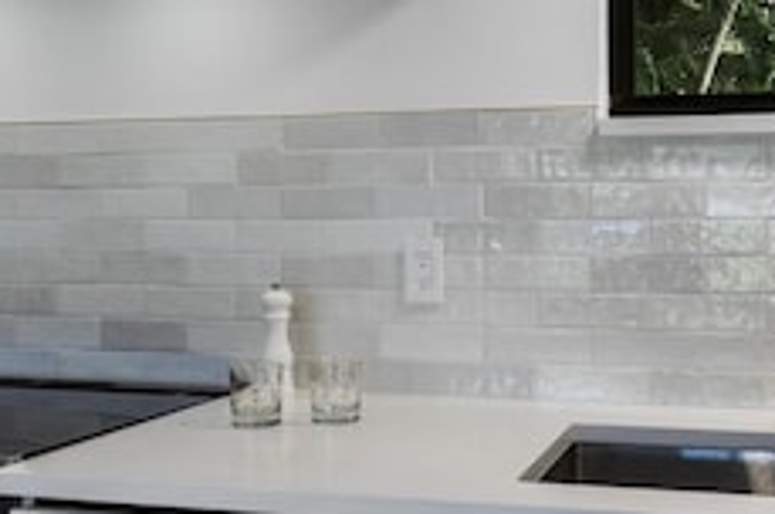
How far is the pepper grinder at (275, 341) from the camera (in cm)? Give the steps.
Edge pixels: (281, 284), (283, 412)
Actual span ≈ 23.8 cm
Span in the image = √((283 − 281)² + (412 − 284)²) = 128 px
Focal length ≈ 1050 px
Depth = focal length × actual span / span in the image = 1050 × 23.8 / 128 = 195.2 cm
